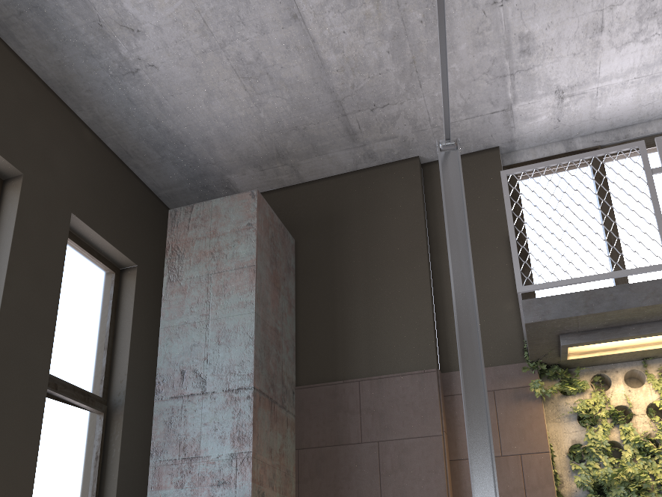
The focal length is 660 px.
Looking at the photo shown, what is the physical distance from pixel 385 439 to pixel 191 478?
4.82 feet

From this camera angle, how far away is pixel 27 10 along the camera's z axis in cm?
458

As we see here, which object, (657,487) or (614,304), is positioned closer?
(614,304)

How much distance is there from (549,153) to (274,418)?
325 cm

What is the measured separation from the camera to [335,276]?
565 centimetres

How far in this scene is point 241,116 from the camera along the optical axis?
18.0ft

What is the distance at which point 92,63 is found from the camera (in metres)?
4.97

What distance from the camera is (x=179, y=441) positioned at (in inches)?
175

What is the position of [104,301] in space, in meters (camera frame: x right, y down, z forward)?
(-1.92, 0.44, 5.51)

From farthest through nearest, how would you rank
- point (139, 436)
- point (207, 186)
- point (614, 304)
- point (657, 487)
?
point (207, 186) > point (139, 436) > point (657, 487) > point (614, 304)

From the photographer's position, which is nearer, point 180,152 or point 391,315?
point 391,315

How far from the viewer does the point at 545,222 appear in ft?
18.3

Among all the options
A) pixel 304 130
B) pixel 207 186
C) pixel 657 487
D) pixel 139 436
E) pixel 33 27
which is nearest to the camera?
pixel 657 487

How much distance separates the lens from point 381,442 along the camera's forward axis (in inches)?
189

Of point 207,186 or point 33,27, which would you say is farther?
point 207,186

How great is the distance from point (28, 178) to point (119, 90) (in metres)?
1.01

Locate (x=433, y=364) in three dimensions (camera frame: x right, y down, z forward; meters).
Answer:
(0.79, 0.88, 4.99)

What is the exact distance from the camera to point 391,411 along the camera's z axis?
489 centimetres

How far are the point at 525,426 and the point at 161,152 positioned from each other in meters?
3.74

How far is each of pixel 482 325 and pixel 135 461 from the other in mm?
2983

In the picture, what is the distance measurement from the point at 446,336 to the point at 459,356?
3.57 meters

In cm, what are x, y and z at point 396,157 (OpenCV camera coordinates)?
(57, -78, 599)

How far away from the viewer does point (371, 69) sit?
5.12 m
